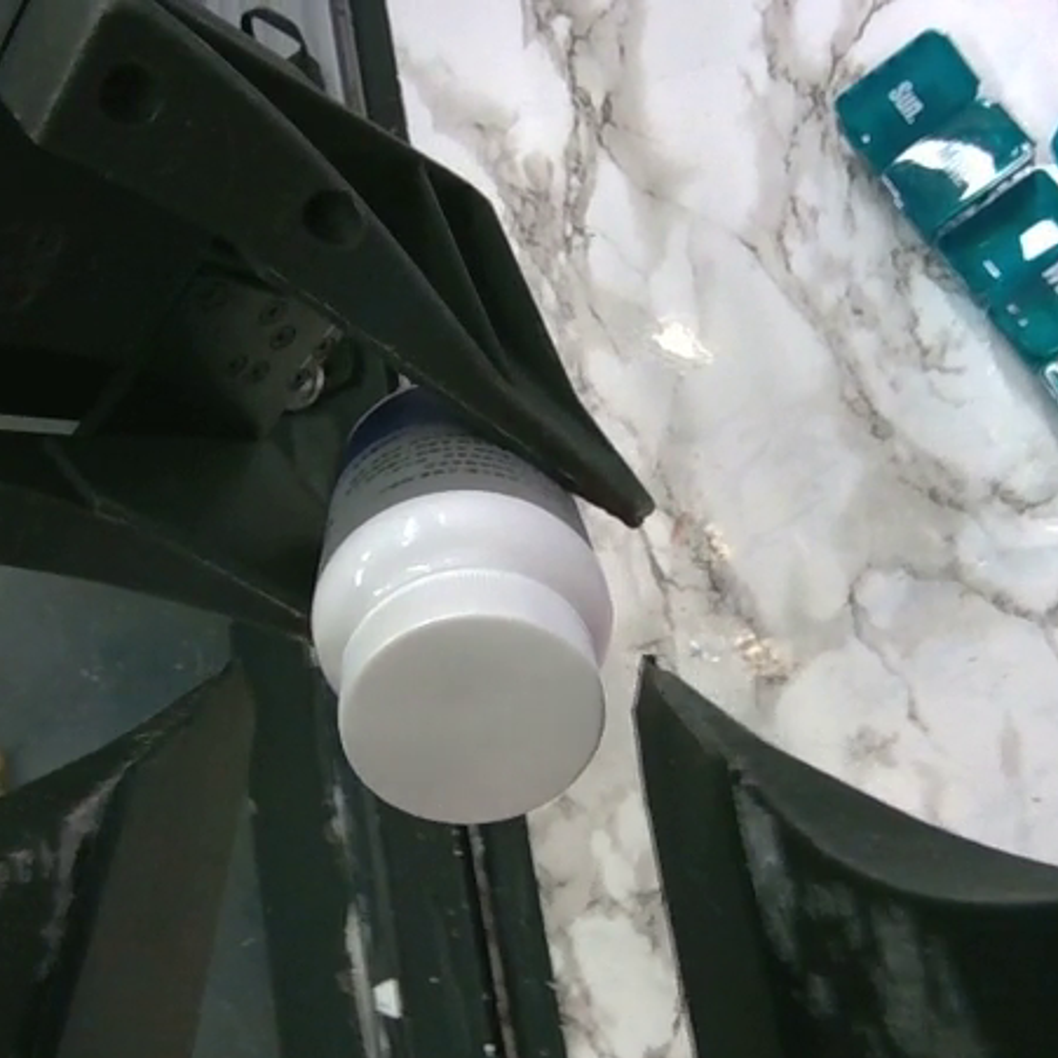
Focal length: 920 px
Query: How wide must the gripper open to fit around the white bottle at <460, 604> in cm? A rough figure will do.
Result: Best guess: 5 centimetres.
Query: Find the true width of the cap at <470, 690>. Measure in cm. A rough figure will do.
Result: Roughly 4 centimetres.
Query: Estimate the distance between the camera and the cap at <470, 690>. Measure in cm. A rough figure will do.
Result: Approximately 13 centimetres.
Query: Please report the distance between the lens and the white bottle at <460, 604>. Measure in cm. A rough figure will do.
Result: It's about 13 centimetres away.
